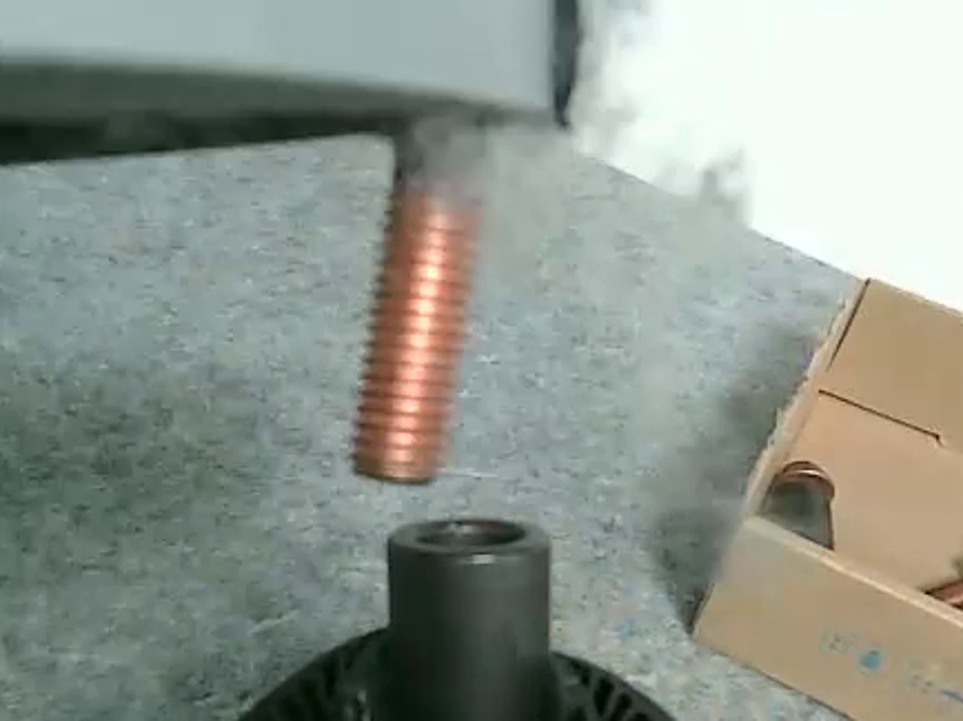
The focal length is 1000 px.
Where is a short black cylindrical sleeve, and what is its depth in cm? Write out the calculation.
Location: (467, 664)
Edge pixels: (376, 688), (558, 688)
Size in the image = 558 - 376 = 182 px
Actual size ≈ 2.2 cm
Distance from the camera = focal length · actual size / size in the image = 1000 · 2.2 / 182 = 12.1 cm
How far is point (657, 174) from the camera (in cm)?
50.3
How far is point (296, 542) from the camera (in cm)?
29.5
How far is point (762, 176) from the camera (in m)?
0.48
